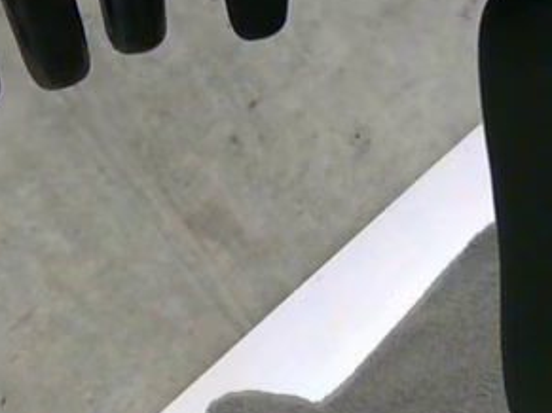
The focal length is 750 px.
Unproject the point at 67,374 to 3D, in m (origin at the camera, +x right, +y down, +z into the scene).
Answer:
(-0.182, 0.147, 0.637)

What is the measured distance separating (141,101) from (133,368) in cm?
24.2

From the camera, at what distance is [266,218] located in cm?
72.8

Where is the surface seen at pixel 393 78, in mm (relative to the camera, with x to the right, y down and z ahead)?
(124, -134, 800)

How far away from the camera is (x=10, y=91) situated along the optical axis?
63.6 centimetres

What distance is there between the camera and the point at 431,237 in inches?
24.98

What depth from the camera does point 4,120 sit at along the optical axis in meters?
0.632

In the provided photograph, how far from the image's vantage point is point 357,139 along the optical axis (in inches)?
30.56

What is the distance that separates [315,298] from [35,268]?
0.250 metres

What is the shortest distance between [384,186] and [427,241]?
0.159 meters

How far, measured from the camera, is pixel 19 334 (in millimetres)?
623

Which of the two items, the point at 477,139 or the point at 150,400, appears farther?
the point at 477,139

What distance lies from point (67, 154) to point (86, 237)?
0.244 feet

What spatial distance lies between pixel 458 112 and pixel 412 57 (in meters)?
0.080

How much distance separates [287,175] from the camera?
29.12 inches

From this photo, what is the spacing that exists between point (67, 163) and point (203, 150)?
0.127 m

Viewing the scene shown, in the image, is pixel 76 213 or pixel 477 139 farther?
pixel 477 139

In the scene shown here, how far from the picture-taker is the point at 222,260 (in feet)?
2.315

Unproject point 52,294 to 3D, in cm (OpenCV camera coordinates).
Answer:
(-19.4, 7.7, 63.7)

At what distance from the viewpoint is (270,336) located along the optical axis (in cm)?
66.3
